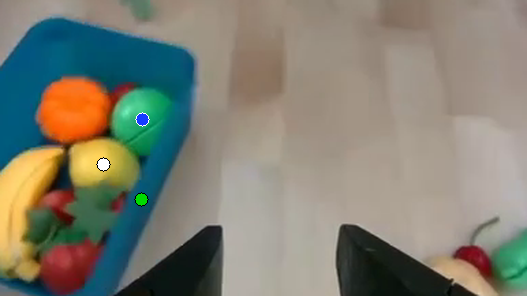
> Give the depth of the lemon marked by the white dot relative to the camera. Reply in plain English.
Measured from the camera, the lemon marked by the white dot is 28 cm away.
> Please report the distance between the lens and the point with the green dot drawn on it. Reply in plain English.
The picture puts the point with the green dot drawn on it at a depth of 26 cm.
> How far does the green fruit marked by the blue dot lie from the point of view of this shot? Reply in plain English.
The camera depth at the green fruit marked by the blue dot is 30 cm.
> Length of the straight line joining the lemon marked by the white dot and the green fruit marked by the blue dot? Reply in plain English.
The vector from the lemon marked by the white dot to the green fruit marked by the blue dot has a length of 4 cm.
